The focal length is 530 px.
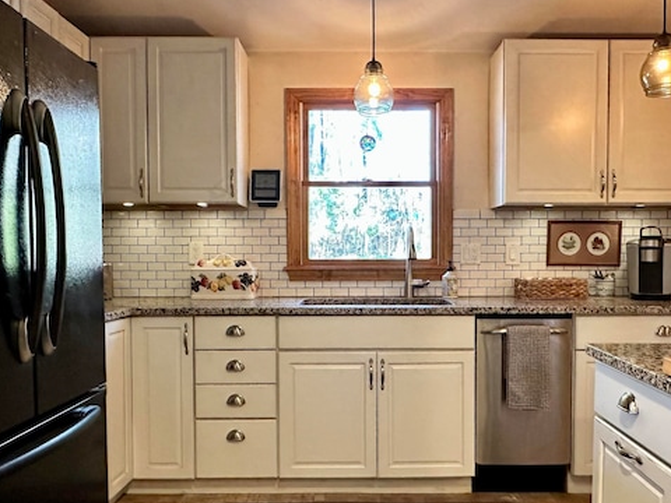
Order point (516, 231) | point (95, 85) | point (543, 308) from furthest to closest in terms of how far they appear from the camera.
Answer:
point (516, 231) → point (543, 308) → point (95, 85)

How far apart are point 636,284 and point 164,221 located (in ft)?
8.71

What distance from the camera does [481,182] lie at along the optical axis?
3.04 meters

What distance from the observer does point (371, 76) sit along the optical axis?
2329 millimetres

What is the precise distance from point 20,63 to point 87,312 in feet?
2.38

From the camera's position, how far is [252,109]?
3122 millimetres

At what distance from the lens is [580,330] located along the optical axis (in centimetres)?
240

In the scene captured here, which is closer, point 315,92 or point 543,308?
point 543,308

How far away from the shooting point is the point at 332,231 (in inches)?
123

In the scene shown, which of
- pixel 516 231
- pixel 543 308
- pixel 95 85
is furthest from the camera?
pixel 516 231

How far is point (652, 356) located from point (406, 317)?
129 centimetres

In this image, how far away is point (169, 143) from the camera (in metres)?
2.81

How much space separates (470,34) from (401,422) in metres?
2.08

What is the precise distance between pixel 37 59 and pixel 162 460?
6.04 feet

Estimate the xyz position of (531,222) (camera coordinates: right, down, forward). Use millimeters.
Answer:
(1150, -167, 3006)

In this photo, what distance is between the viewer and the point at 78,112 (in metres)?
1.67

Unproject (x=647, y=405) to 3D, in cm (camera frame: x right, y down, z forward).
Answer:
(69, 34, 111)

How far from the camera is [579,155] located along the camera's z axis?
8.82ft

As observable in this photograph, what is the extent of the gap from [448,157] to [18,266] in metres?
2.29

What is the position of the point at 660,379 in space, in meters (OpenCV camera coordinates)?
(0.68, 0.27, 1.05)

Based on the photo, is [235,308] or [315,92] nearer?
[235,308]

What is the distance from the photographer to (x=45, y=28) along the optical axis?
7.84 ft
